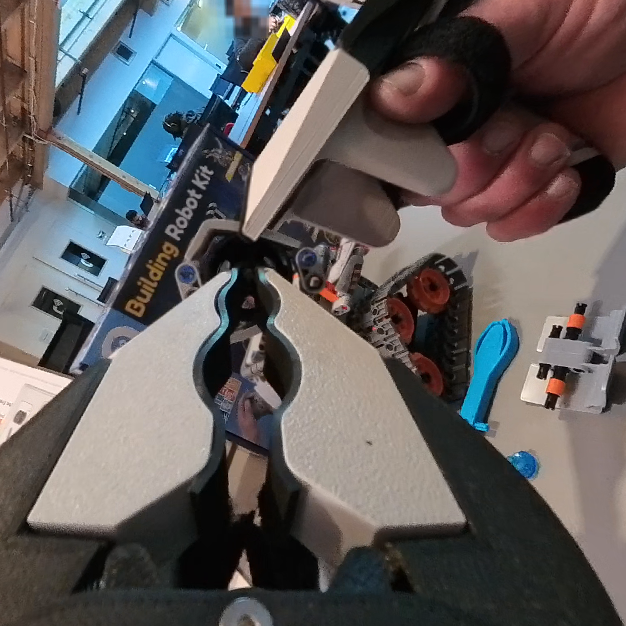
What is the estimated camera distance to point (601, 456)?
237 millimetres

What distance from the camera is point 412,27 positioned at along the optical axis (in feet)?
0.51

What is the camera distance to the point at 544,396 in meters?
0.27

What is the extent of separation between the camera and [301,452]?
0.07 meters

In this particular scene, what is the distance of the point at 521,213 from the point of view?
0.663 ft

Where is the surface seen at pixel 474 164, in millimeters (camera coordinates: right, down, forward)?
(61, -58, 188)

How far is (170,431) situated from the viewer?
0.245 feet

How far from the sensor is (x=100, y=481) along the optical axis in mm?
65

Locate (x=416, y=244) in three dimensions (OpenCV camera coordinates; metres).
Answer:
(0.097, -0.067, 0.463)

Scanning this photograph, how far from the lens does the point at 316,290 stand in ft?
0.64

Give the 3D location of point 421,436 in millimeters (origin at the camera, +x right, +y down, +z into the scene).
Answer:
(18, 21, 80)

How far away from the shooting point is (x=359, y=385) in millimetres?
89
